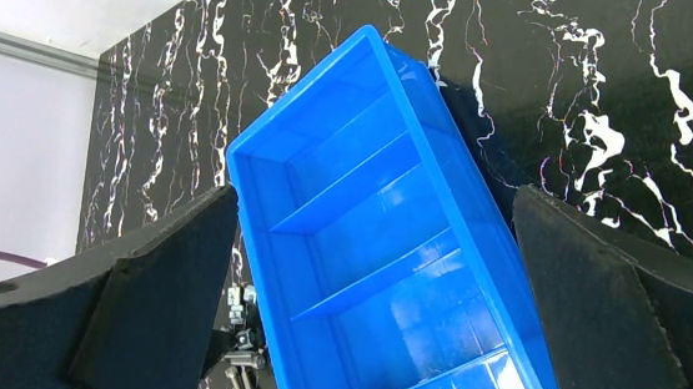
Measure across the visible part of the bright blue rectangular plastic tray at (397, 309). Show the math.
True span ≈ 21.0 cm
Edges: (254, 280), (501, 215)
Span in the image = √((501 - 254)² + (280 - 215)²) = 255 px
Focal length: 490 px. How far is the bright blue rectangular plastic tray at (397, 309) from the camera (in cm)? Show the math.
Depth = focal length × true span / span in the image = 490 × 21.0 / 255 = 40.4 cm
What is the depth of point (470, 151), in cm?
40.2
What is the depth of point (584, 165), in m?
0.35
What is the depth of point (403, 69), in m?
0.39
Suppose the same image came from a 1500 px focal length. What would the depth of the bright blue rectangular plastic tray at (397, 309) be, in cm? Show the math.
Depth = focal length × true span / span in the image = 1500 × 21.0 / 255 = 123.5 cm
